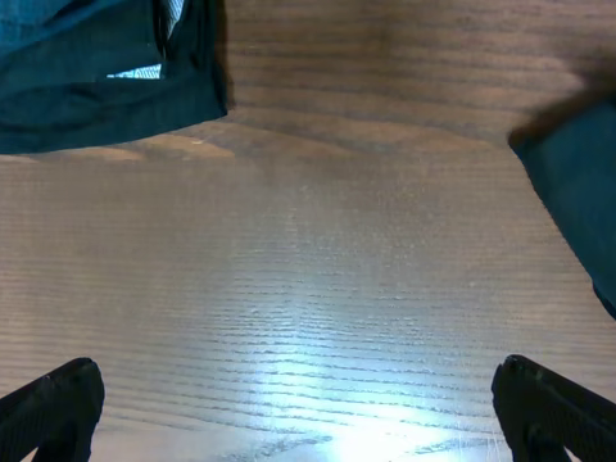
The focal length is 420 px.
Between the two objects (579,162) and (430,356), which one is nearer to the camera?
(579,162)

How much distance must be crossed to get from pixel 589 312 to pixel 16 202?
0.377 meters

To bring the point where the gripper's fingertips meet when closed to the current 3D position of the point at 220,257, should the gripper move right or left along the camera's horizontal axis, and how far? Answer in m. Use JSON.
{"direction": "left", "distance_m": 0.054}

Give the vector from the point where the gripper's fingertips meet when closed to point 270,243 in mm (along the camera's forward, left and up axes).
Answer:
(171, 22, 26)

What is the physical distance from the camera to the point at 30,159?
274 mm

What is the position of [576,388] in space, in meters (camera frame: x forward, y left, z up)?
(0.075, -0.048, -0.028)

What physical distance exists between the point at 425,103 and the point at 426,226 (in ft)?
0.248

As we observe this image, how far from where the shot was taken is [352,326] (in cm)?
26.5

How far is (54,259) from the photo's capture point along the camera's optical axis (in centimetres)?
27.6

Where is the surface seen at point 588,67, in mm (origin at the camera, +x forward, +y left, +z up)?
(249, -167, 98)

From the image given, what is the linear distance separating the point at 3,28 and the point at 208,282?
168 millimetres

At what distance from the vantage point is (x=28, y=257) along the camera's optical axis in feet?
0.910

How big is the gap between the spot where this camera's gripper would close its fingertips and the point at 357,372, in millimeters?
183

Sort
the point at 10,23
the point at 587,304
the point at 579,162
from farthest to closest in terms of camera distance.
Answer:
the point at 587,304 → the point at 579,162 → the point at 10,23

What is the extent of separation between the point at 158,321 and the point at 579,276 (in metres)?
0.267

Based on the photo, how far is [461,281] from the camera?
25.9 cm

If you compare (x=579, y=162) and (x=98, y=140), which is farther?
(x=98, y=140)

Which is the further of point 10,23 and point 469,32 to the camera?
point 469,32

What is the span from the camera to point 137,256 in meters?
0.272

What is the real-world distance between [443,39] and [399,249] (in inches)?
5.16

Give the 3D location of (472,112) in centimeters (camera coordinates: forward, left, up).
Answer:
(25.5, -10.0, 7.2)

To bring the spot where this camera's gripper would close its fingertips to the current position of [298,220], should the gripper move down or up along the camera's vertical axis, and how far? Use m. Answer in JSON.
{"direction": "up", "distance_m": 0.041}

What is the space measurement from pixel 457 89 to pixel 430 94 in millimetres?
16

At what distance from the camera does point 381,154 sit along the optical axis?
0.850ft

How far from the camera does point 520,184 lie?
255 mm

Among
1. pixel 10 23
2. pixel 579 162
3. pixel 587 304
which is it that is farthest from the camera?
pixel 587 304

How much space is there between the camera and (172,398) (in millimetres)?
274
